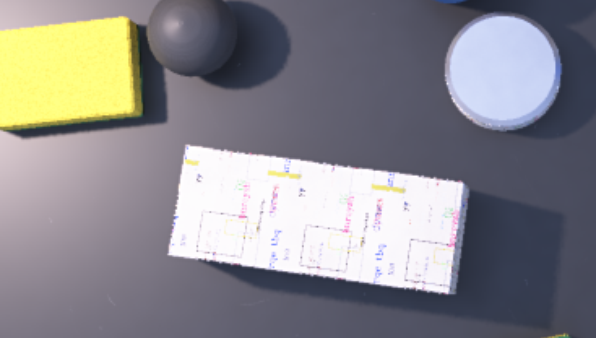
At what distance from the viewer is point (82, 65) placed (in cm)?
104.1

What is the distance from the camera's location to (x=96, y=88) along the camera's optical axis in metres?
1.038

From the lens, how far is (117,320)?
3.441ft

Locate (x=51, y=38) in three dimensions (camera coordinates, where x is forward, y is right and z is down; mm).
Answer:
(1048, -186, -99)

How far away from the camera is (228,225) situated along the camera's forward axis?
970mm

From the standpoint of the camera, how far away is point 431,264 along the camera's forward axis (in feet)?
3.093

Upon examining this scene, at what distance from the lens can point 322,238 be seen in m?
0.958

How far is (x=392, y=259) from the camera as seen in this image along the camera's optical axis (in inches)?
37.31

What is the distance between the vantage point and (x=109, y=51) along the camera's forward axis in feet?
3.408

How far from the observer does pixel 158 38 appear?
100.2 centimetres
